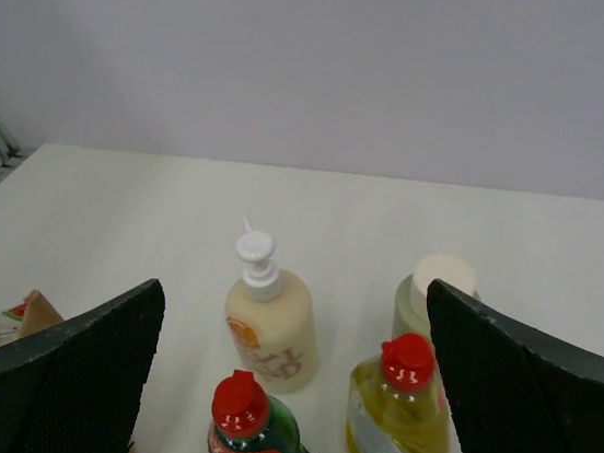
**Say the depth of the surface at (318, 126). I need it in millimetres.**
About 609 millimetres

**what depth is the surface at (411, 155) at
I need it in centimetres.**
About 60.6 centimetres

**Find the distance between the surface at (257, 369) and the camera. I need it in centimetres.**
About 39.3 centimetres

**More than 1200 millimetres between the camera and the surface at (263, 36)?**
No

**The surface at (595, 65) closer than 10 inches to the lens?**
No

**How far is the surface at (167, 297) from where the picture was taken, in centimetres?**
About 52.2 centimetres

